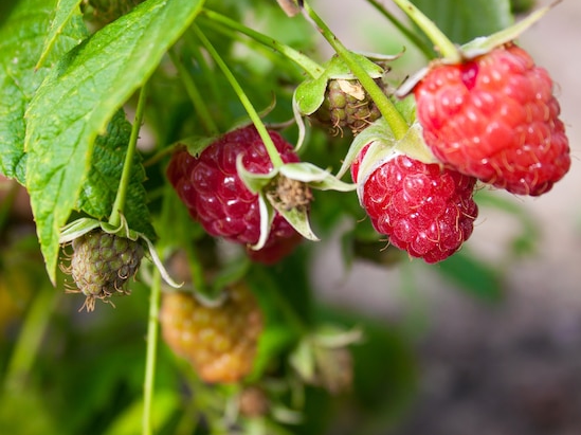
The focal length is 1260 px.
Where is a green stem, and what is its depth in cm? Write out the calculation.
Location: (242, 100)
Endpoints: (195, 24), (282, 164)
Span in the image = √((282 − 195)² + (164 − 24)²) = 165 px
Real span ≈ 2.5 cm
Depth = focal length × real span ÷ span in the image = 1260 × 2.5 ÷ 165 = 19.1 cm
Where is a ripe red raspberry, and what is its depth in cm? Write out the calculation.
Location: (495, 121)
Endpoints: (429, 71), (565, 173)
Span in the image = √((565 − 429)² + (173 − 71)²) = 170 px
Real span ≈ 2.4 cm
Depth = focal length × real span ÷ span in the image = 1260 × 2.4 ÷ 170 = 17.8 cm
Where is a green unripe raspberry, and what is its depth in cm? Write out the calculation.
Location: (104, 264)
Endpoints: (78, 289), (128, 239)
Span in the image = √((128 − 78)² + (289 − 239)²) = 71 px
Real span ≈ 1.0 cm
Depth = focal length × real span ÷ span in the image = 1260 × 1.0 ÷ 71 = 17.7 cm
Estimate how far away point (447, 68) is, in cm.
17.6
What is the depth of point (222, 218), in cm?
19.9
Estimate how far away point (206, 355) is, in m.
0.25
